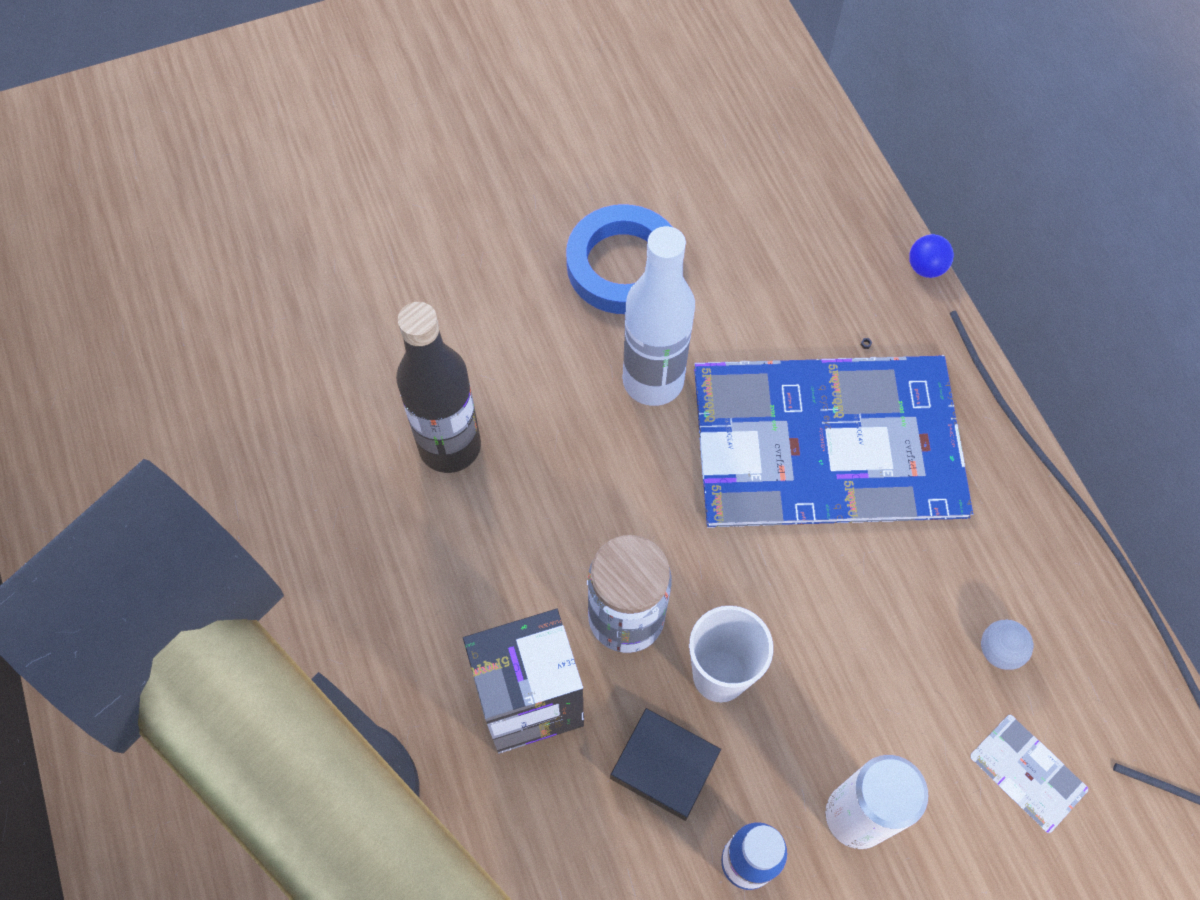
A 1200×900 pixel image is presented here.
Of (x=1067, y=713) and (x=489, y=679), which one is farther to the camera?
(x=1067, y=713)

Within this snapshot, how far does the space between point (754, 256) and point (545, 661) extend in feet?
1.706

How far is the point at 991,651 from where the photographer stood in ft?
3.371

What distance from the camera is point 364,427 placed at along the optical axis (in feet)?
3.761

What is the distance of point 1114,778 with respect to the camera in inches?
39.90

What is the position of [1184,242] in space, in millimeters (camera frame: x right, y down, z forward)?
(595, -211, 1223)

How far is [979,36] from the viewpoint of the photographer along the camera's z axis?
1.444 metres

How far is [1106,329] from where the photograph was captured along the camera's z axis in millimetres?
1400

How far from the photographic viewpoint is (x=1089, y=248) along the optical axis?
1.378 meters

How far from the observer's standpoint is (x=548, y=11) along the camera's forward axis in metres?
1.367

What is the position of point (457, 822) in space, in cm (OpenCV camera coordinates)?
(-11.8, 30.9, 99.6)

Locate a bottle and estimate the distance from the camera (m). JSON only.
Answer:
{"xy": [436, 393], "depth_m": 0.992}

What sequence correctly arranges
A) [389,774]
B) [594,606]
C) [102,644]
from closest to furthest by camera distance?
[102,644]
[389,774]
[594,606]

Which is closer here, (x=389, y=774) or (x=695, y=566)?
(x=389, y=774)

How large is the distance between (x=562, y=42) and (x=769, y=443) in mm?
540

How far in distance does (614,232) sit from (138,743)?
66.0 cm

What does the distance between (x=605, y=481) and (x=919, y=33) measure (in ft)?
2.743

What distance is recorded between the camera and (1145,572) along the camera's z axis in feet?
4.900
